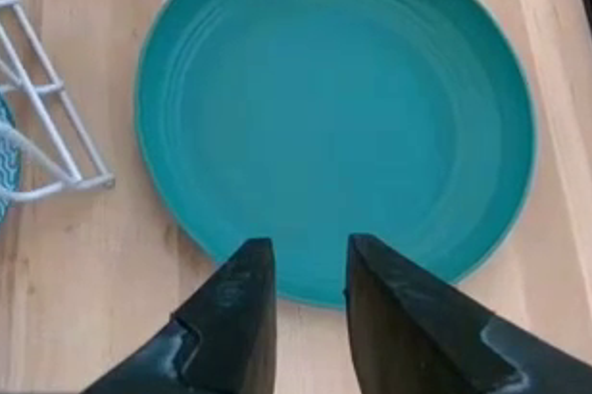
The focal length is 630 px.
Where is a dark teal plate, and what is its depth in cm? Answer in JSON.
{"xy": [333, 102], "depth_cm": 41.9}
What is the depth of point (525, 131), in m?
0.40
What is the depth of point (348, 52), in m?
0.43
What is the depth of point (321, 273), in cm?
38.2
